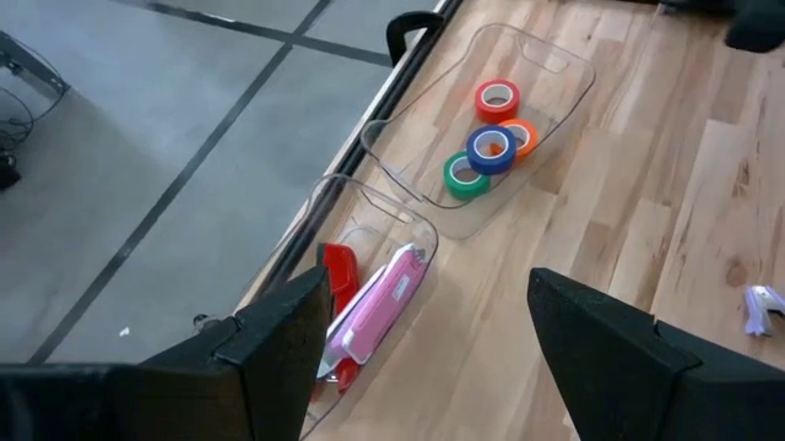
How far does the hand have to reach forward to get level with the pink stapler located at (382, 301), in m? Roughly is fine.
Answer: 0.25
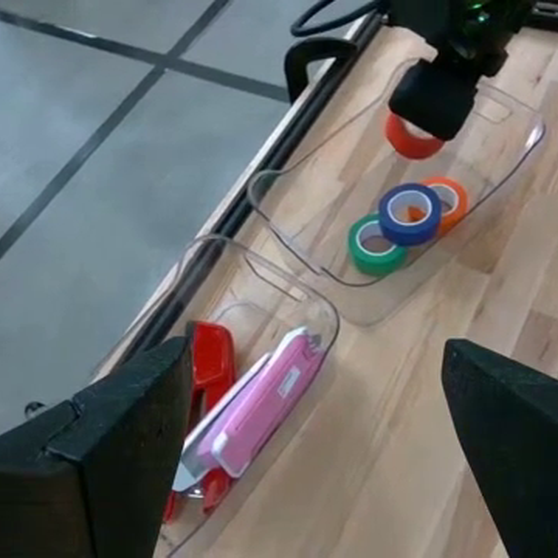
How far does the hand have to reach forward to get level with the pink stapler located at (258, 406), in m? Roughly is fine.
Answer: 0.24
